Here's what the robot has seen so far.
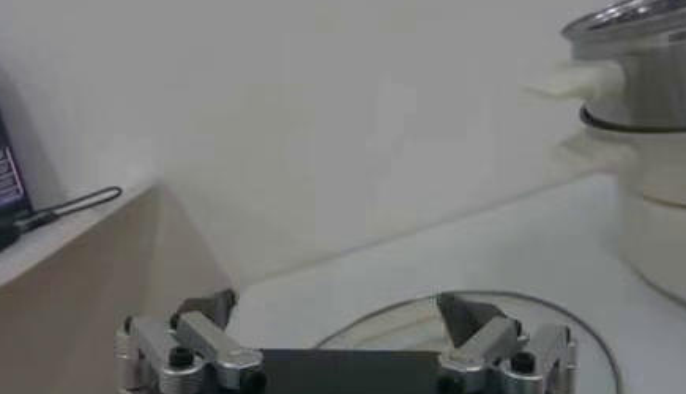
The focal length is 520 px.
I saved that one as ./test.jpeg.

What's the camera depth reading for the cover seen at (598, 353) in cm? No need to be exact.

approximately 40 cm

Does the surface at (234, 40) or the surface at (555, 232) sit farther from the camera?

the surface at (234, 40)

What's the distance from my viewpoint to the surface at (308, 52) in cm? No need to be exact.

approximately 68 cm

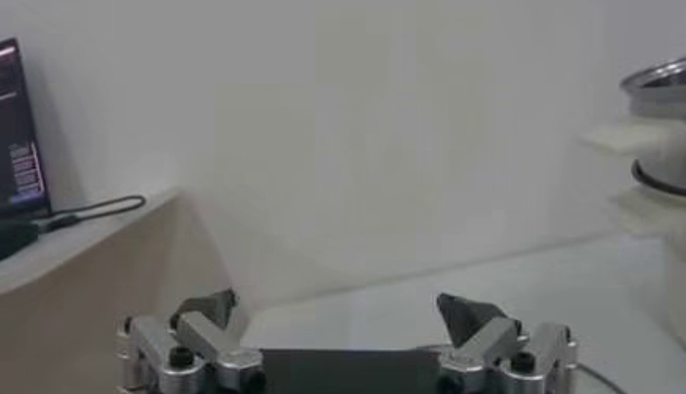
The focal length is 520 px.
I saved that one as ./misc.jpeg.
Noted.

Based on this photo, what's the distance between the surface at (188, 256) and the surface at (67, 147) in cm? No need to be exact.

approximately 24 cm

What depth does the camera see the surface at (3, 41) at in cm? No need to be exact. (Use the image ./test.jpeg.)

approximately 70 cm

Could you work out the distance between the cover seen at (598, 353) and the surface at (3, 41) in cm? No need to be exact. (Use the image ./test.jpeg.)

approximately 81 cm

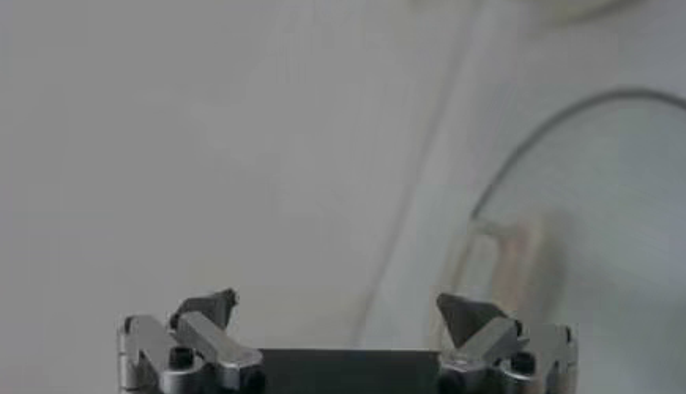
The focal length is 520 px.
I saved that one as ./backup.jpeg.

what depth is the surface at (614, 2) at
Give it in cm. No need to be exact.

approximately 33 cm

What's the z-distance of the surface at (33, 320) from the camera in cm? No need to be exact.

approximately 60 cm

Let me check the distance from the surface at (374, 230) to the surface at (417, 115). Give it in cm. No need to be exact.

approximately 15 cm

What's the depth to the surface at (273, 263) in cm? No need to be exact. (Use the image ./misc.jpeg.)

approximately 74 cm

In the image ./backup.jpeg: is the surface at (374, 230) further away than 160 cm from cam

no

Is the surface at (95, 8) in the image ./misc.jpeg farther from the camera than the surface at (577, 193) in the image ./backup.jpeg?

yes

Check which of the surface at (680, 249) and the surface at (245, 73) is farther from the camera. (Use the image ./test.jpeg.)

the surface at (245, 73)

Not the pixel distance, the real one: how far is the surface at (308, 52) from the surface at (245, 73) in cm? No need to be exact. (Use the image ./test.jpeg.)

approximately 9 cm

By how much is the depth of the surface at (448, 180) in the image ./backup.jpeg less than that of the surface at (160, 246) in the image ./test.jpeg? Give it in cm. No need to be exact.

26 cm

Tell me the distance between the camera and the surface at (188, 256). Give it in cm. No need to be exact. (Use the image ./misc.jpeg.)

approximately 75 cm

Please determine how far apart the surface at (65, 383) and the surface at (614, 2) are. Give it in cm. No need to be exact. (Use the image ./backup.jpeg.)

approximately 67 cm

